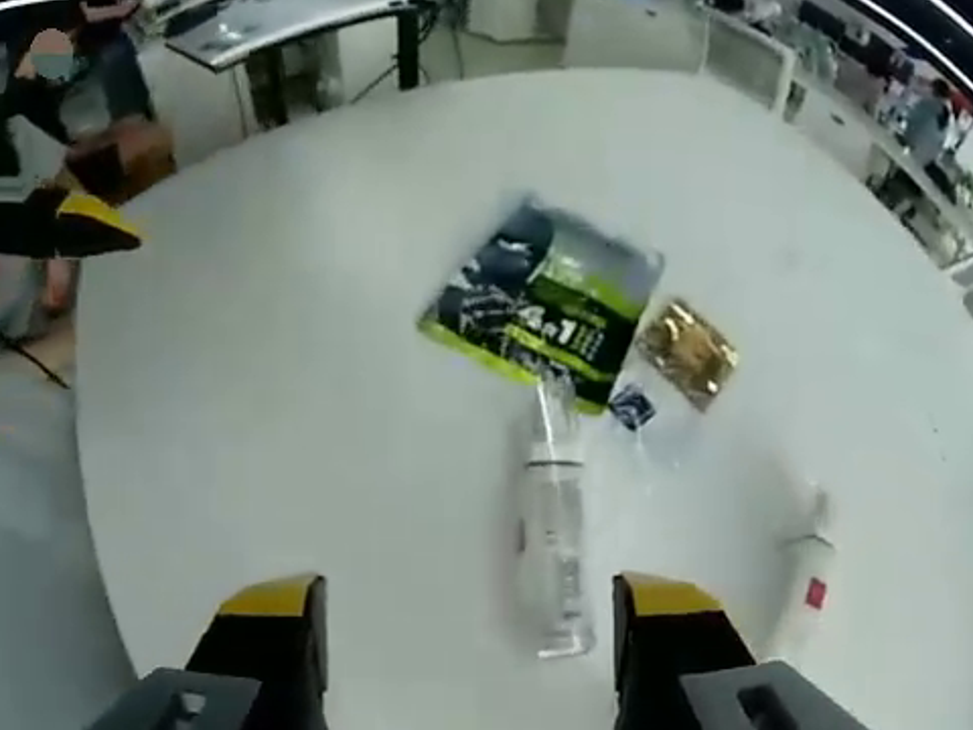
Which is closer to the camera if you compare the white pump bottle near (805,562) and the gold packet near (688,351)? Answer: The white pump bottle
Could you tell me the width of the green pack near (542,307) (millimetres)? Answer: 117 millimetres
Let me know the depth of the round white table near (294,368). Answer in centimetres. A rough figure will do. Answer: 23 centimetres
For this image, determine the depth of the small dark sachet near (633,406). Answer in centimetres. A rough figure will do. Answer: 23 centimetres
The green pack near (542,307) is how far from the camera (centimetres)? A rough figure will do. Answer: 26 centimetres
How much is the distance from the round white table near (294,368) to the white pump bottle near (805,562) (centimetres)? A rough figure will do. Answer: 30 centimetres
